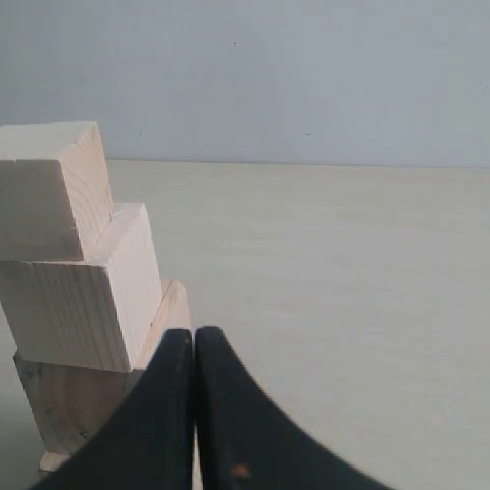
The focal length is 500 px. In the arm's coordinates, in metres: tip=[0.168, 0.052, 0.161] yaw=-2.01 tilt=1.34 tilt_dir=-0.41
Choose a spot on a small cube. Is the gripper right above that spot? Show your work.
Small cube: at (75, 313)
Spot straight below the gripper: below the image
Error right in the image: about -0.045 m
Error up in the image: about 0.055 m
Image right, in the arm's axes = (cos(yaw), sin(yaw)) = (cos(-2.01), sin(-2.01)) = (-0.425, -0.905)
Image up, in the arm's axes = (-sin(yaw), cos(yaw)) = (0.905, -0.425)
Move = error right * image right + error up * image up = -0.045 * (-0.425, -0.905) + 0.055 * (0.905, -0.425) = (0.069, 0.017) m
Goal = tip + move = (0.168, 0.052) + (0.069, 0.017) = (0.237, 0.069) m
Length of the move = sqrt(0.069^2 + 0.017^2) = 0.071 m
Lined up (within 0.02 m)? 0.071 >= 0.02, so no
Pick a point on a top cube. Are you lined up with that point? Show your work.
Top cube: at (31, 183)
Spot straight below the gripper: below the image
Error right in the image: about -0.049 m
Error up in the image: about 0.062 m
Image right, in the arm's axes = (cos(yaw), sin(yaw)) = (cos(-2.01), sin(-2.01)) = (-0.425, -0.905)
Image up, in the arm's axes = (-sin(yaw), cos(yaw)) = (0.905, -0.425)
Move = error right * image right + error up * image up = -0.049 * (-0.425, -0.905) + 0.062 * (0.905, -0.425) = (0.077, 0.018) m
Goal = tip + move = (0.168, 0.052) + (0.077, 0.018) = (0.245, 0.070) m
Length of the move = sqrt(0.077^2 + 0.018^2) = 0.079 m
Lined up (within 0.02 m)? 0.079 >= 0.02, so no
